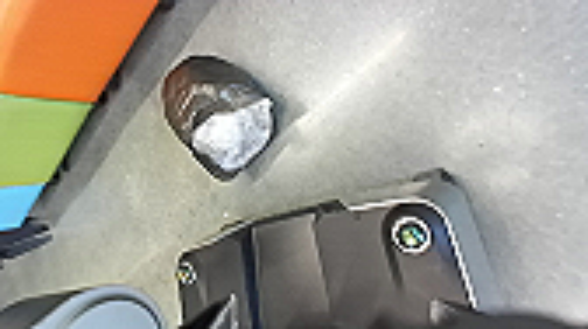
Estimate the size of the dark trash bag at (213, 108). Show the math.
True size ~ 32.3 cm
Edge pixels: (175, 70), (256, 151)
Size in the image = sqrt((256 - 175)**2 + (151 - 70)**2) = 115 px
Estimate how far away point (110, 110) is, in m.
1.382
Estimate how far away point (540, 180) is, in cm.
62.6
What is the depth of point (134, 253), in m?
1.347
